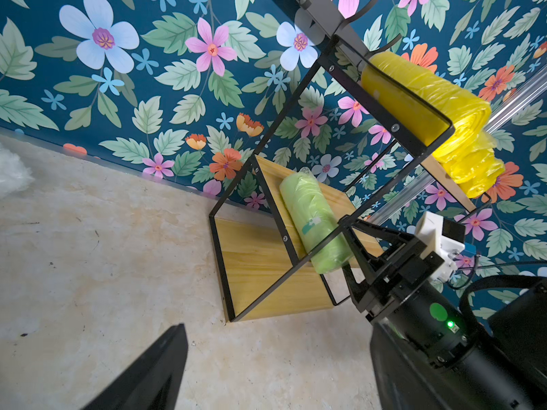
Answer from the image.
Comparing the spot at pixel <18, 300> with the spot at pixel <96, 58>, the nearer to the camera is the spot at pixel <18, 300>.
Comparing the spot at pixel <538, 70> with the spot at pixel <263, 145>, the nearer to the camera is the spot at pixel <263, 145>.
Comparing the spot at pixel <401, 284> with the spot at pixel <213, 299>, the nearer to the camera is the spot at pixel <401, 284>.
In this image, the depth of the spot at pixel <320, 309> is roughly fifty-two centimetres.
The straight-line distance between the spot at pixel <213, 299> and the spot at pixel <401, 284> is twenty-nine centimetres.
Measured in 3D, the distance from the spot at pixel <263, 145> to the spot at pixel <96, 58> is twenty-seven centimetres.
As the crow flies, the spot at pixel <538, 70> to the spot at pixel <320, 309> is eighty-one centimetres.
